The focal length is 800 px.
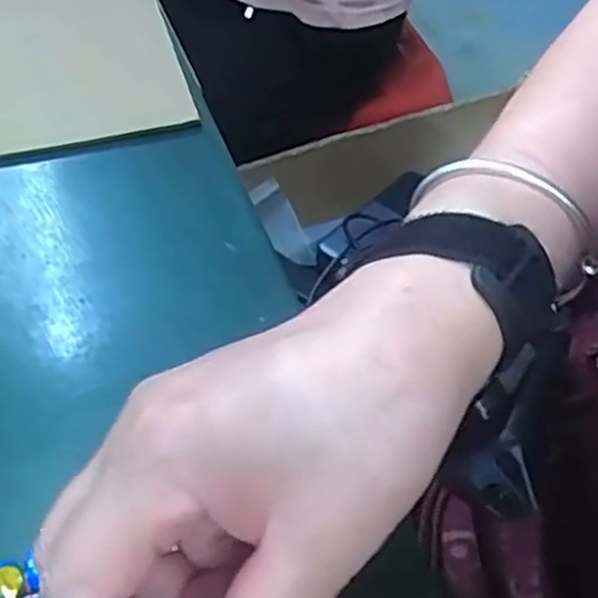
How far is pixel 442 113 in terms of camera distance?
676 mm

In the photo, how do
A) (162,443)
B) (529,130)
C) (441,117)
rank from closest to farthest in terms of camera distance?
(162,443) → (529,130) → (441,117)

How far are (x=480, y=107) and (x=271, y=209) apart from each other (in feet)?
0.676

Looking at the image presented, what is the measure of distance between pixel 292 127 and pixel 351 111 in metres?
0.074

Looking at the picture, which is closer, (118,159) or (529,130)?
(529,130)

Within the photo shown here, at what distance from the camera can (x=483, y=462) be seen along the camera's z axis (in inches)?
9.60

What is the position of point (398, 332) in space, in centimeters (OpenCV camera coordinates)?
(2.6, 0.9, 21.0)

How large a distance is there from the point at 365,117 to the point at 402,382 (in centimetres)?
72.5

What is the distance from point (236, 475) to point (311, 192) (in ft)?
1.637

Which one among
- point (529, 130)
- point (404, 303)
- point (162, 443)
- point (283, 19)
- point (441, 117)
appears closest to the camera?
point (162, 443)

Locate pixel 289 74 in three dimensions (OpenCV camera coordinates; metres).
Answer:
(-0.009, -0.226, 0.789)

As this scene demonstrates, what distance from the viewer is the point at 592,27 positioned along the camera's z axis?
32.6cm

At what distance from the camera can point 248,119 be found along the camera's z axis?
2.674 feet

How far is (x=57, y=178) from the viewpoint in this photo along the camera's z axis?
1.318 ft

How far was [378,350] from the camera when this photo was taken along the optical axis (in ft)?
0.672

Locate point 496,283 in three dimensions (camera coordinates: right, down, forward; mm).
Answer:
(57, -5, 226)

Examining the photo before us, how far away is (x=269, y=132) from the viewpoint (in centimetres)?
83.5

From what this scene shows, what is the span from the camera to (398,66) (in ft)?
2.913

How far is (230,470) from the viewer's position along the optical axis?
0.630ft

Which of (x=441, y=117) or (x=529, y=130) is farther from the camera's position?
(x=441, y=117)

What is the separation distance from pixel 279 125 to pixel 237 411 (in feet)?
2.202

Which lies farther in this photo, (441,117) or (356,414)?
(441,117)
